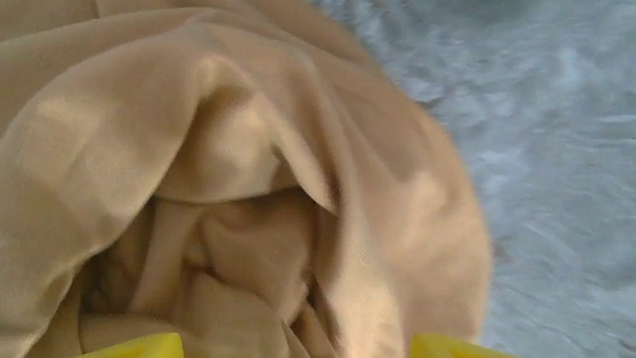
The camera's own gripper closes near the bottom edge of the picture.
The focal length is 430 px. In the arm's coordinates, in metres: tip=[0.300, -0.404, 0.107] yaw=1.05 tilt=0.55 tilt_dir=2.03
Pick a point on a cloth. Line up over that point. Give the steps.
Cloth: pixel (173, 153)
Going straight down, the gripper lands at: (278, 337)
Offset right in the picture ≈ -0.025 m
Offset up in the picture ≈ 0.046 m
Picture right, in the arm's axes = (cos(yaw), sin(yaw)) = (cos(1.05), sin(1.05)) = (0.498, 0.867)
Picture up, in the arm's axes = (-sin(yaw), cos(yaw)) = (-0.867, 0.498)
Move = offset right × picture right + offset up × picture up = -0.025 × (0.498, 0.867) + 0.046 × (-0.867, 0.498) = (-0.052, 0.001) m
Target = tip + move = (0.300, -0.404) + (-0.052, 0.001) = (0.248, -0.403) m
Distance to move = √((-0.052)² + 0.001²) = 0.052 m
Lined up to begin with (within 0.02 m)? 0.052 ≥ 0.02, so no
